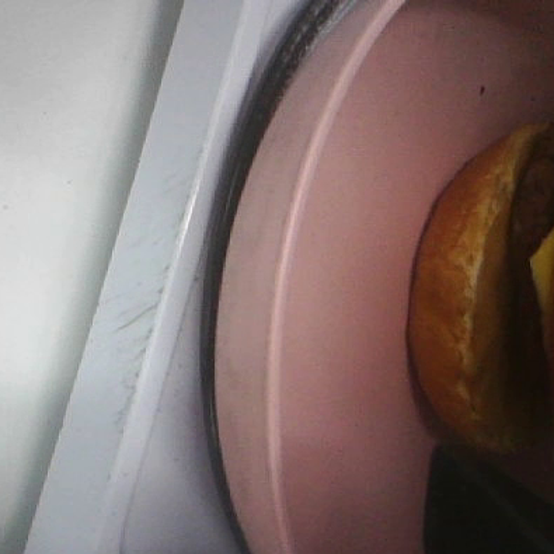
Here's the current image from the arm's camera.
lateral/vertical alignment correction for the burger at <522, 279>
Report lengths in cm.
right 9.2, up 0.8
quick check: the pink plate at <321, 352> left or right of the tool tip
right
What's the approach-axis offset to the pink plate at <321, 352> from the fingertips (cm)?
8.3
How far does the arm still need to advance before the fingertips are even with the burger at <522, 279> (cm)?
8.8
